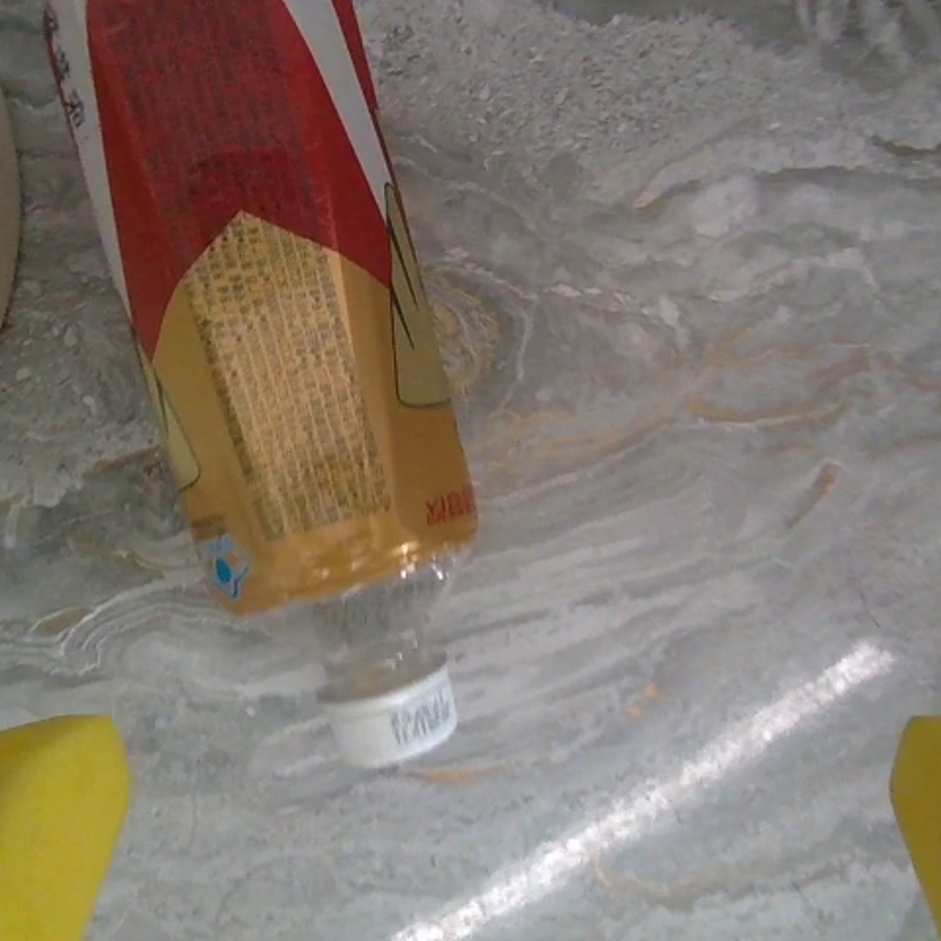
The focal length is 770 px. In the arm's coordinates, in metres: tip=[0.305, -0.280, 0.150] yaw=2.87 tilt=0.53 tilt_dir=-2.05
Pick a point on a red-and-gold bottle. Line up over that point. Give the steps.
Red-and-gold bottle: pixel (283, 316)
Going straight down, the gripper lands at: (455, 624)
Gap right in the image ≈ -0.038 m
Gap up in the image ≈ 0.070 m
Image right, in the arm's axes = (cos(yaw), sin(yaw)) = (cos(2.87), sin(2.87)) = (-0.963, 0.268)
Image up, in the arm's axes = (-sin(yaw), cos(yaw)) = (-0.268, -0.963)
Move = gap right × image right + gap up × image up = -0.038 × (-0.963, 0.268) + 0.070 × (-0.268, -0.963) = (0.018, -0.078) m
New position = tip + move = (0.305, -0.280) + (0.018, -0.078) = (0.323, -0.358) m
Length of the move = √(0.018² + (-0.078)²) = 0.080 m
Already lined up (within 0.02 m)? 0.080 ≥ 0.02, so no
